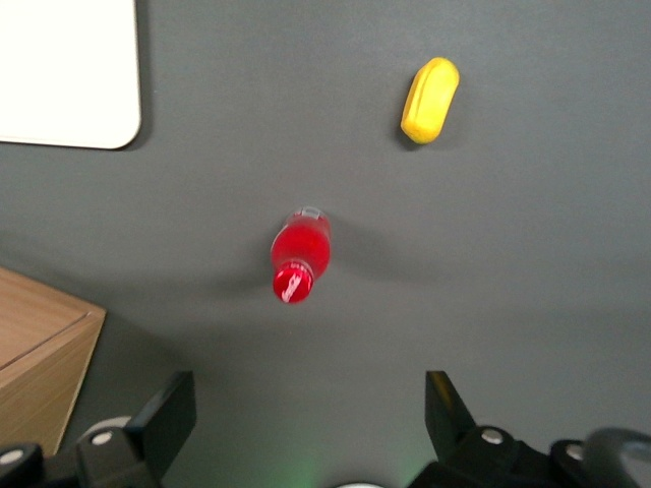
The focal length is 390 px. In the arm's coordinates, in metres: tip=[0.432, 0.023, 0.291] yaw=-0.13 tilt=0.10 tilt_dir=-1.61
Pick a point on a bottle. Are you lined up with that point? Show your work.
Bottle: at (300, 255)
Where the gripper would land: (315, 278)
Error right in the image ≈ -0.012 m
Error up in the image ≈ 0.012 m
Image right, in the arm's axes = (cos(yaw), sin(yaw)) = (cos(-0.13), sin(-0.13)) = (0.992, -0.130)
Image up, in the arm's axes = (-sin(yaw), cos(yaw)) = (0.130, 0.992)
Move = error right * image right + error up * image up = -0.012 * (0.992, -0.130) + 0.012 * (0.130, 0.992) = (-0.010, 0.013) m
New position = tip + move = (0.432, 0.023) + (-0.010, 0.013) = (0.422, 0.036) m
Distance to move = sqrt((-0.010)^2 + 0.013^2) = 0.016 m
Lined up (within 0.02 m)? 0.016 < 0.02, so yes
